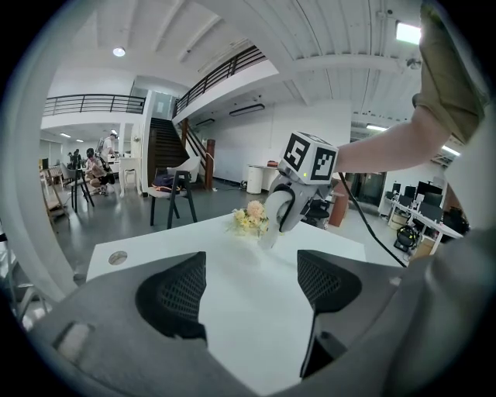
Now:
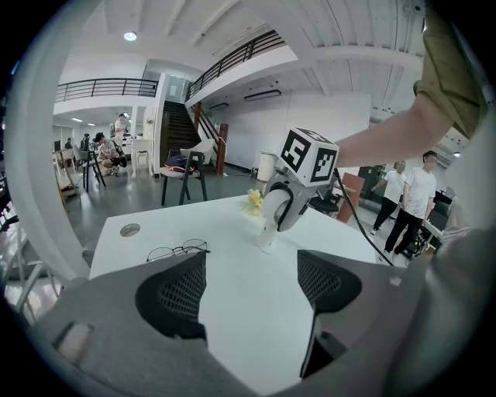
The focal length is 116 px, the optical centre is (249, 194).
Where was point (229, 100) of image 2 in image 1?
[215, 116]
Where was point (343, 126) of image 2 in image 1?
[326, 133]
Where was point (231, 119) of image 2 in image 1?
[217, 134]
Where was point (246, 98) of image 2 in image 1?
[232, 113]
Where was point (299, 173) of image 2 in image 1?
moved
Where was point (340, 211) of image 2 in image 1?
[331, 216]
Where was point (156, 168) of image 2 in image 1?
[145, 187]
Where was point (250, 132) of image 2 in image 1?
[237, 146]
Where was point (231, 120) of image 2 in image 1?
[217, 135]
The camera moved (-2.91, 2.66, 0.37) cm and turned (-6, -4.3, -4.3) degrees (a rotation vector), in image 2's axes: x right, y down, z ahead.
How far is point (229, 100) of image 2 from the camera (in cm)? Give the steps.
Same point in image 1: (215, 116)
Lens distortion: too large to triangulate
Estimated depth ≈ 356.1 cm
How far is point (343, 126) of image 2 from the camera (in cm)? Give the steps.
Same point in image 1: (326, 133)
Lens distortion: too large to triangulate
Estimated depth ≈ 191.8 cm
